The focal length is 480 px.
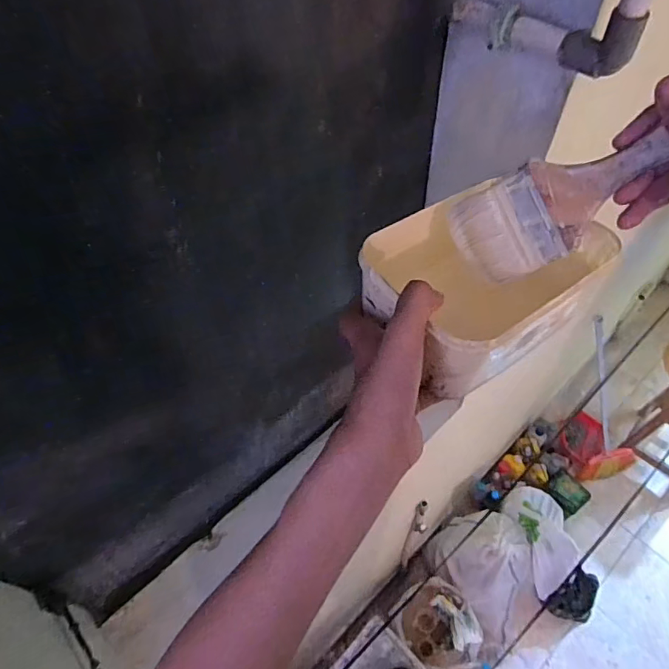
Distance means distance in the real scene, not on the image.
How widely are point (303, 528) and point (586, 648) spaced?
2.465 meters

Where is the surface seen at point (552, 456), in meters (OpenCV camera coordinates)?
(1.115, 0.624, 2.467)

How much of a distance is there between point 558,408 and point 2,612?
2.562 meters

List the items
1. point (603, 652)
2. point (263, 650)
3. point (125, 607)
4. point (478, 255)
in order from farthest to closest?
point (603, 652)
point (125, 607)
point (478, 255)
point (263, 650)

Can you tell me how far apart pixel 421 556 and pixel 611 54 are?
2.249 meters

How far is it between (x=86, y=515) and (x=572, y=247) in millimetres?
751

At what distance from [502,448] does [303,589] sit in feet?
7.703

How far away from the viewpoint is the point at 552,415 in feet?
8.384

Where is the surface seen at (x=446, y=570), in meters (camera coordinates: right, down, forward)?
(0.500, 1.052, 2.148)

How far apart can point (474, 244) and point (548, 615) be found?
238.6 cm

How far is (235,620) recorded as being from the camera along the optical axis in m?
0.309

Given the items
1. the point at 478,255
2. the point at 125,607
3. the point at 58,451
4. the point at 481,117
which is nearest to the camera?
the point at 478,255

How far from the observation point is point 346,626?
2.003 m

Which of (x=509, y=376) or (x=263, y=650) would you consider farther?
(x=509, y=376)

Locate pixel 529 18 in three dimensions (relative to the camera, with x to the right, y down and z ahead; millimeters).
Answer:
(192, -311, 474)

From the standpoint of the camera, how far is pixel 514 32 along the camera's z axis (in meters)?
0.490

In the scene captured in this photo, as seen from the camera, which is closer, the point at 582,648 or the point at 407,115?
the point at 407,115

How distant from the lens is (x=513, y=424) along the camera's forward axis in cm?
248.8

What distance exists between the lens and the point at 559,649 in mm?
2128

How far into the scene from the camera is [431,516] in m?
2.271

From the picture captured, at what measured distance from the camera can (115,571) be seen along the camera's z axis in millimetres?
791

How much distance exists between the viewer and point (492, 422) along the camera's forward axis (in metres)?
2.433
